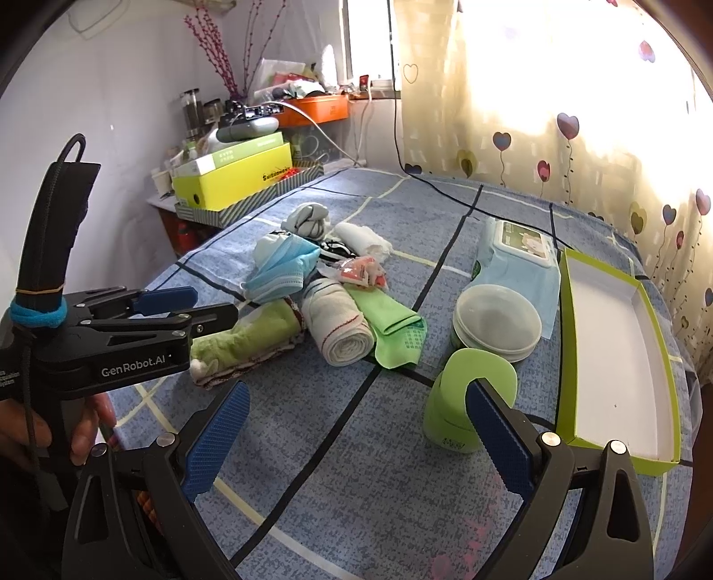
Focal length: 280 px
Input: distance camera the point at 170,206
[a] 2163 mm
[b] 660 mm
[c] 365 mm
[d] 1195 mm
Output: b
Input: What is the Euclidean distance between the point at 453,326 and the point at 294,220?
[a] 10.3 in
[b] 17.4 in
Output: a
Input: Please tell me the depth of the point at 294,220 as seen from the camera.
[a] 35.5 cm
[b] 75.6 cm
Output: a
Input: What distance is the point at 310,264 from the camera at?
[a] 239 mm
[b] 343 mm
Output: a
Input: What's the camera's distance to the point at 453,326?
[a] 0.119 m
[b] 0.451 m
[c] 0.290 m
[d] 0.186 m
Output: d
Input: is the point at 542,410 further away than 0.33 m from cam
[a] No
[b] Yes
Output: a
